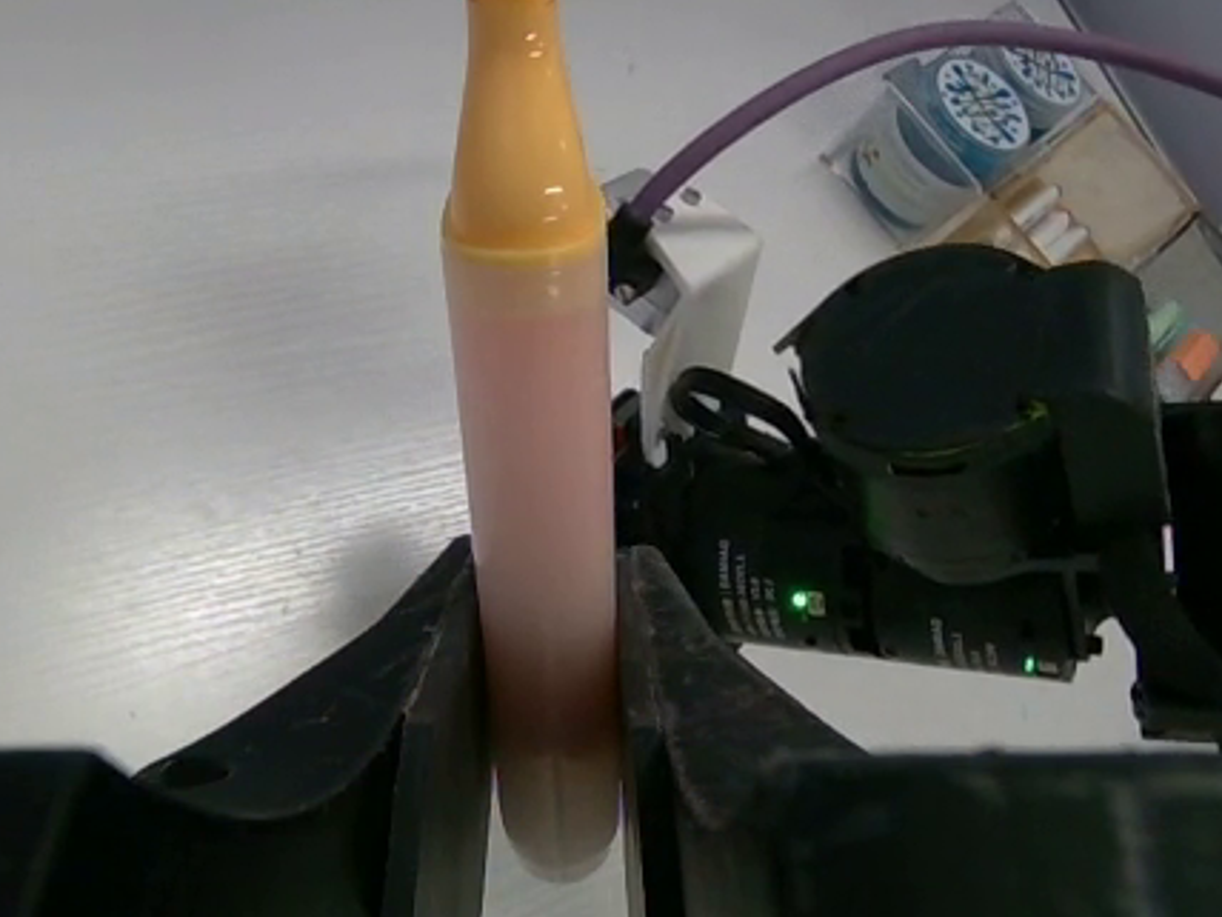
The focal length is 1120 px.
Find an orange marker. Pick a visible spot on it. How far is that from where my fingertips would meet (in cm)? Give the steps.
Where the fingertips would meet: pixel (558, 564), depth ~ 14.9 cm
Orange marker: pixel (526, 218), depth ~ 9.4 cm
Forward = object depth - fingertip depth = 9.4 - 14.9 = -5.5 cm
Right of the fingertips ~ 0.0 cm
Down from the fingertips ~ -3.5 cm
Straight-line distance = sqrt(forward**2 + right**2 + down**2) = sqrt((-5.5)**2 + 0.0**2 + (-3.5)**2) = 6.5 cm
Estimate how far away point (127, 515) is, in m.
0.38
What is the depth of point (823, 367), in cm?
23.9
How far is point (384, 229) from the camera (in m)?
0.47
